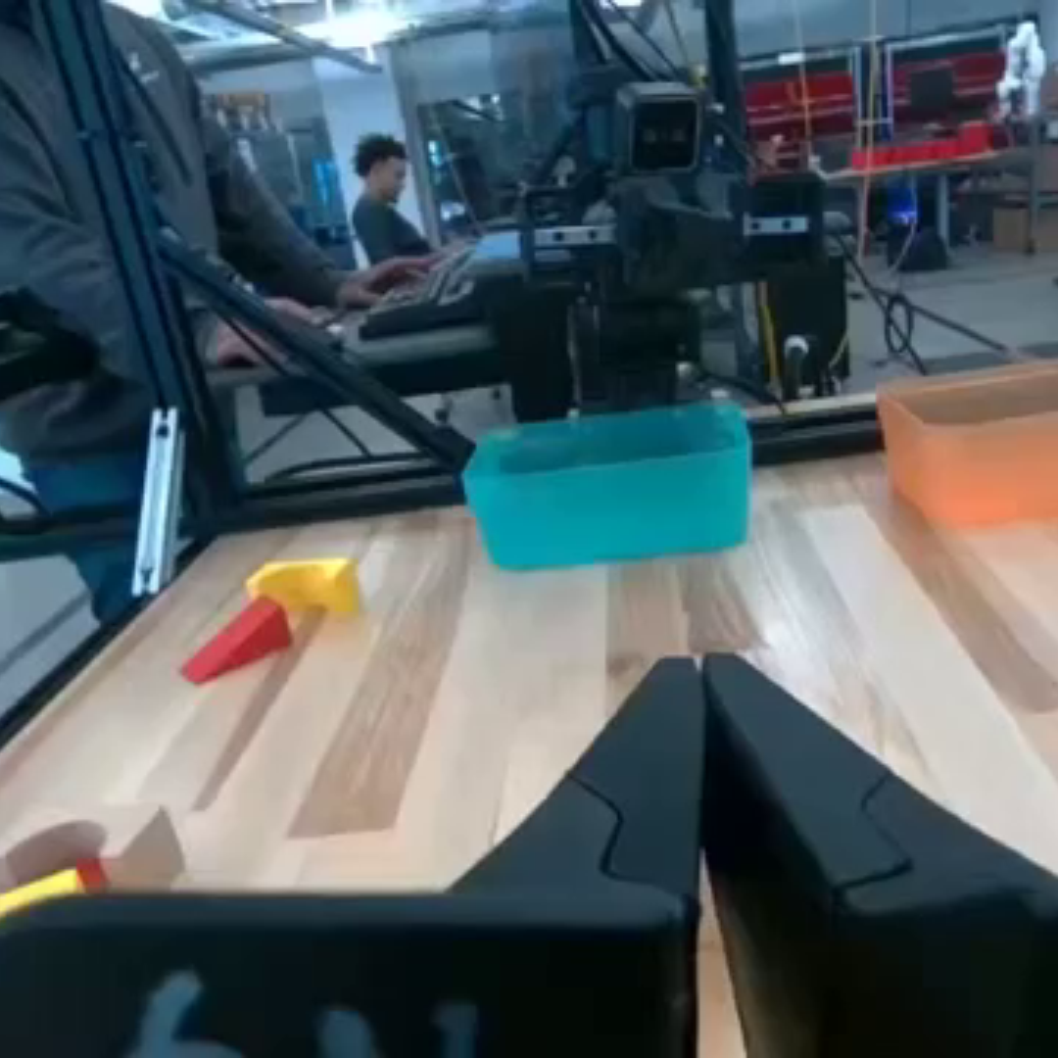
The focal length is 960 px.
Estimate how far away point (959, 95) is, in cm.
418.1
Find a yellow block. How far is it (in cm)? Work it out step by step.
Position in the image: (315, 583)
Edges: (248, 586), (357, 586)
Span in the image = 357 - 248 = 109 px
Physical span ≈ 6.8 cm
Depth = focal length * physical span / span in the image = 960 * 6.8 / 109 = 59.9 cm
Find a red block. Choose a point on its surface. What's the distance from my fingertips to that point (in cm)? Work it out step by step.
Where the fingertips would meet: at (698, 698), depth ≈ 10.9 cm
Red block: at (257, 633), depth ≈ 55.8 cm
Forward = object depth - fingertip depth = 55.8 - 10.9 = 44.9 cm
Right of the fingertips ≈ -21.4 cm
Down from the fingertips ≈ 3.9 cm
Straight-line distance = sqrt(forward^2 + right^2 + down^2) = sqrt(44.9^2 + (-21.4)^2 + 3.9^2) = 49.9 cm
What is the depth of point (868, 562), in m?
0.56
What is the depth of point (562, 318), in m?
1.15
